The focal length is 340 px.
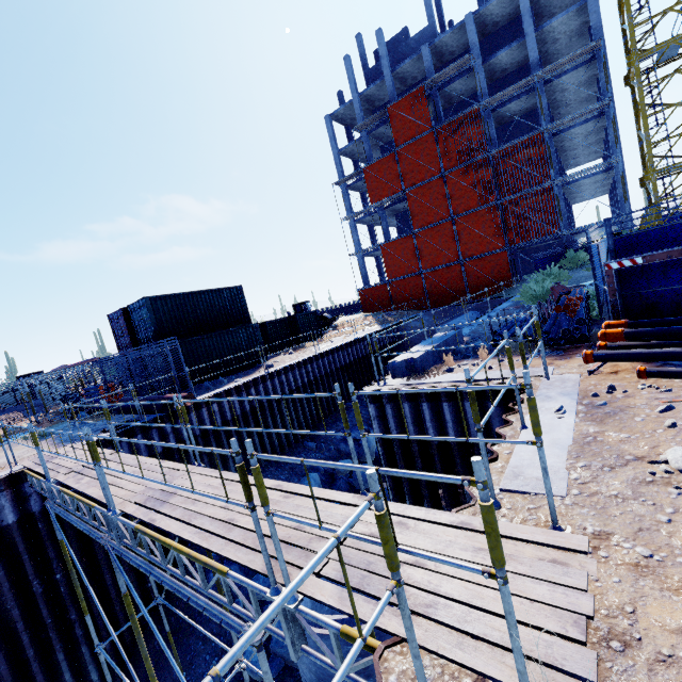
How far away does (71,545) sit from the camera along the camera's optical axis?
10.1m

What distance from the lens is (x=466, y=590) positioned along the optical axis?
2.51 metres

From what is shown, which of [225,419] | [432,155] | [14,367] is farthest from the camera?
[14,367]

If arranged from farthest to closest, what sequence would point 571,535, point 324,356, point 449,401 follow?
point 324,356 > point 449,401 > point 571,535

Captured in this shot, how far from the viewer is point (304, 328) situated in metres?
26.8

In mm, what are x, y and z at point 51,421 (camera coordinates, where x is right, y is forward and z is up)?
(-14768, 17406, -4107)

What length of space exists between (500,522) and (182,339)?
740 inches

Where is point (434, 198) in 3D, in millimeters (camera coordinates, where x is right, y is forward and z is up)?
(8724, 31906, 13311)

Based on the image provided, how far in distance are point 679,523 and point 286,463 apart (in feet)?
50.0

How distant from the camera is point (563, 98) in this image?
30.2m

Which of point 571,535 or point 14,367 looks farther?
point 14,367

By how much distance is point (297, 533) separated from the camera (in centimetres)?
365

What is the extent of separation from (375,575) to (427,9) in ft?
156

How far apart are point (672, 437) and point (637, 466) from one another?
2.54 ft

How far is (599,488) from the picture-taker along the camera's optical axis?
10.7 ft

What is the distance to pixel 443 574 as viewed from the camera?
2.71 m

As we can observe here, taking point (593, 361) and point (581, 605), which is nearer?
point (581, 605)

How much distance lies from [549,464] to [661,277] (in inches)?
203

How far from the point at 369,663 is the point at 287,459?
61.2 inches

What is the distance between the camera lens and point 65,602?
32.3 ft

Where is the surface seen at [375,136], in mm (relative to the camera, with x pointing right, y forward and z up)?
(3812, 37531, 22460)

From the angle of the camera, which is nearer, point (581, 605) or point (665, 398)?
point (581, 605)

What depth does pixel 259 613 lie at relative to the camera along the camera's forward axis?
3.27m
